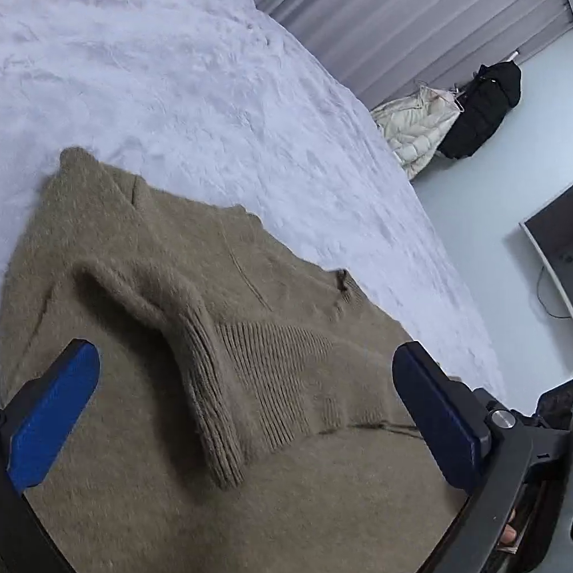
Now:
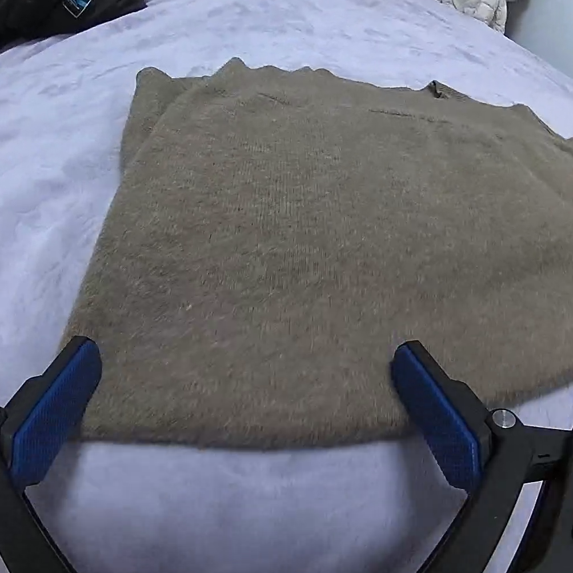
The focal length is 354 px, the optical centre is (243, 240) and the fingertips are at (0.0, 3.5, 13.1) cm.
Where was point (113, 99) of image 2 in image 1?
[25, 145]
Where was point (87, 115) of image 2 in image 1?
out of view
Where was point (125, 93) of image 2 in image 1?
[42, 145]
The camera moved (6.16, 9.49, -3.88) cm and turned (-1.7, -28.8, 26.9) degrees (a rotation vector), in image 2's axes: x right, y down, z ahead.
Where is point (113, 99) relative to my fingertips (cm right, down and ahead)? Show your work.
Match in image 1: (25, 145)
Lens distortion: too large to triangulate
Depth by eye ~ 26.0 cm
Right of the camera ~ -10.7 cm
Down from the camera ~ -11.6 cm
From the fingertips = (right, down, depth) - fingertips = (-10.7, -11.6, 26.0) - (0.0, 3.5, 13.1) = (-10.7, -15.1, 12.9) cm
Would closing now pinch that exact spot? no
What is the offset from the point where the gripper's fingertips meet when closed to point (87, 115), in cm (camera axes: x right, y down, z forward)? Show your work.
Match in image 1: out of view, so can't triangulate
Depth by eye ~ 24.1 cm
Right of the camera ~ -12.1 cm
Down from the camera ~ -9.7 cm
From the fingertips = (right, down, depth) - fingertips = (-12.1, -9.7, 24.1) - (0.0, 3.5, 13.1) = (-12.1, -13.2, 11.0) cm
Would closing now pinch that exact spot? no
